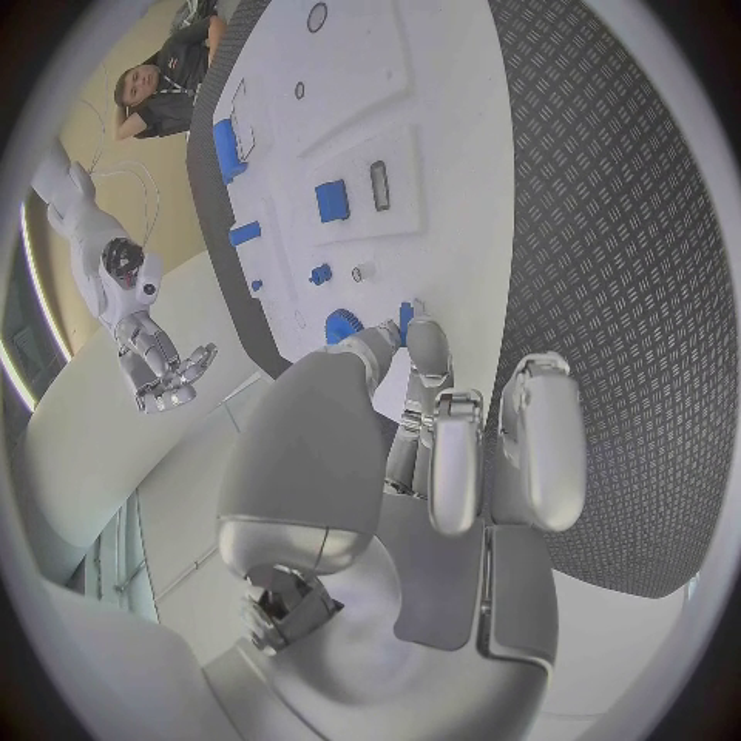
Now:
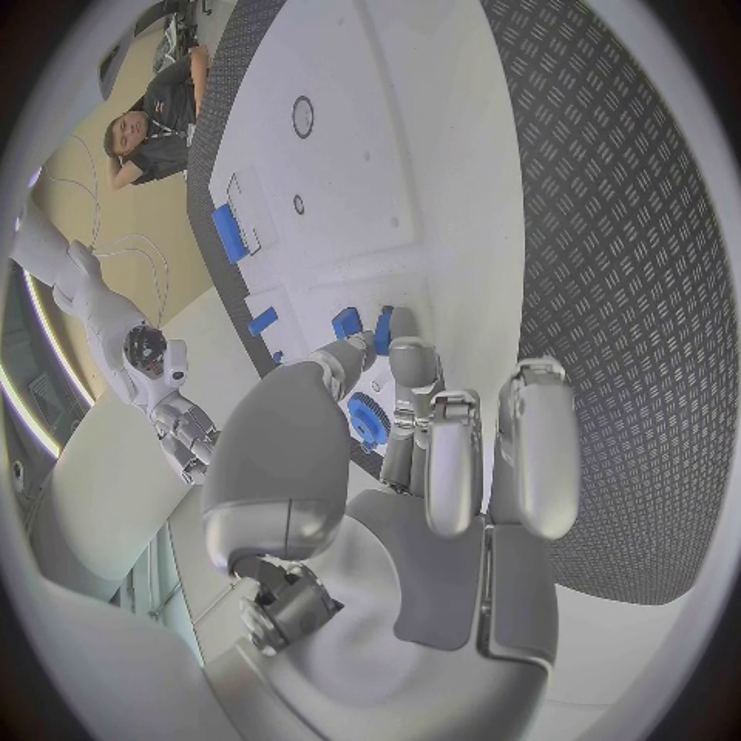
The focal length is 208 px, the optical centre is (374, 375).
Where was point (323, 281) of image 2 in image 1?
[312, 169]
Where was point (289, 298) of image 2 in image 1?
[276, 212]
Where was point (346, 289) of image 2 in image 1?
[335, 167]
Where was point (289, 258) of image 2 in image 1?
[281, 159]
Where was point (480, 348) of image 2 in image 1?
[476, 195]
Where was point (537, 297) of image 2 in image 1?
[531, 141]
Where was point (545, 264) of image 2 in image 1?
[534, 111]
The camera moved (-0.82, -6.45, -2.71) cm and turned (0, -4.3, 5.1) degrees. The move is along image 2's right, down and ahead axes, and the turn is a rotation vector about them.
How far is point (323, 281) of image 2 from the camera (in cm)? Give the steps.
Same point in image 1: (312, 169)
Lens distortion: too large to triangulate
Depth: about 16.1 cm
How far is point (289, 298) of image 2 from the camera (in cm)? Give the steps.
Same point in image 1: (276, 212)
Lens distortion: too large to triangulate
Depth: about 22.0 cm
